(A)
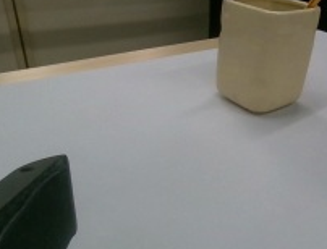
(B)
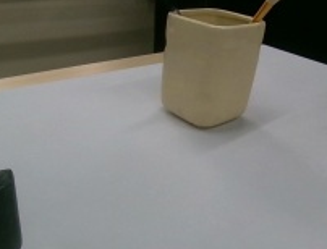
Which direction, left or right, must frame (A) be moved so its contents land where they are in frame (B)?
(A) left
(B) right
A
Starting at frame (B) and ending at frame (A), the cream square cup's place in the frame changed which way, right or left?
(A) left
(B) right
B
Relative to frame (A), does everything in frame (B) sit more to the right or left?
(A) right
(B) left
B
